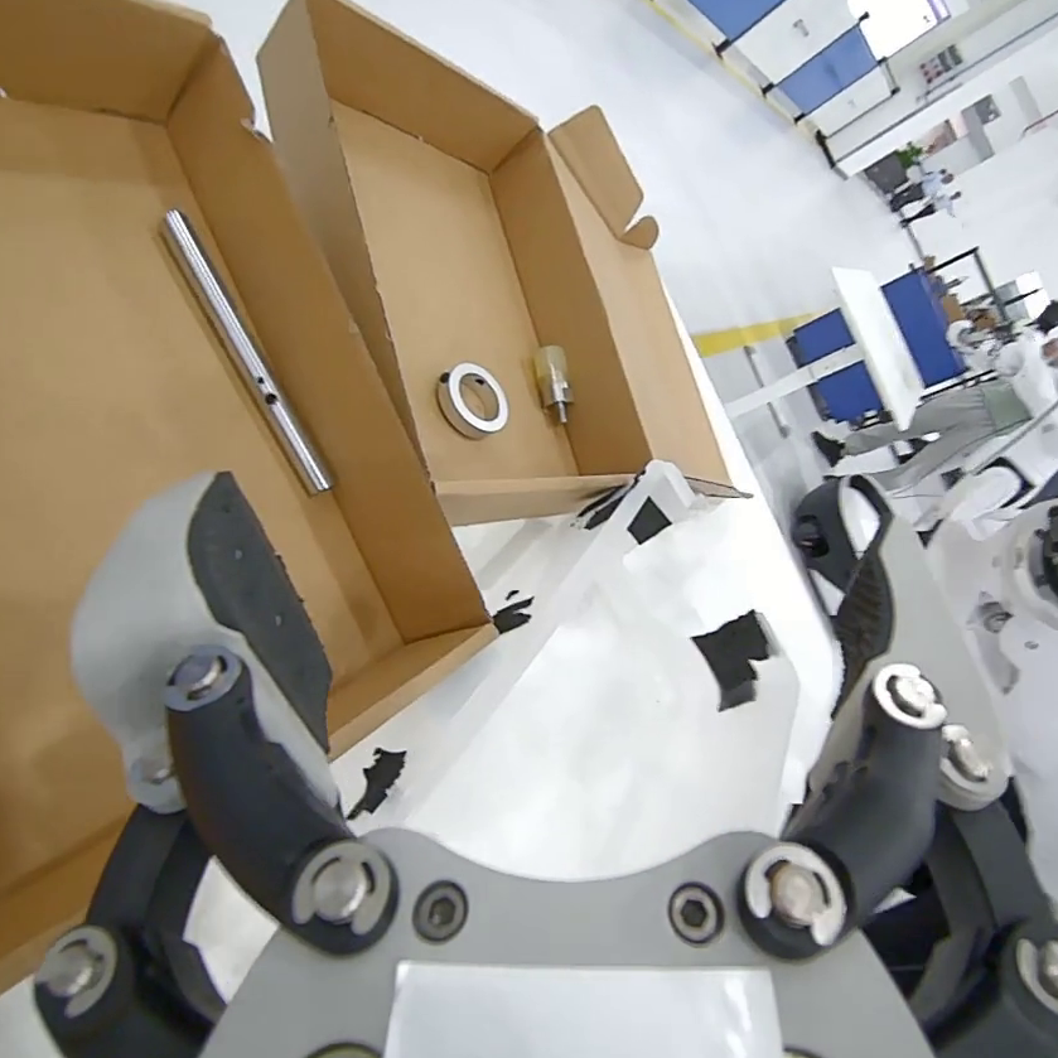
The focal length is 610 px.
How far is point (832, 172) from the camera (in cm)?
633.2
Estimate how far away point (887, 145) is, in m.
5.999
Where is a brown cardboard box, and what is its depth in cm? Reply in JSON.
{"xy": [481, 236], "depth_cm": 48.9}
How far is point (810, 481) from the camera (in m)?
3.300
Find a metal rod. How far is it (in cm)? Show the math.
Pixel: (178, 227)
Endpoints: (167, 212), (321, 491)
Apparent size = √((321 - 167)² + (491 - 212)²) = 319 px
Actual size ≈ 15.4 cm
Distance = focal length × actual size / apparent size = 610 × 15.4 / 319 = 29.4 cm
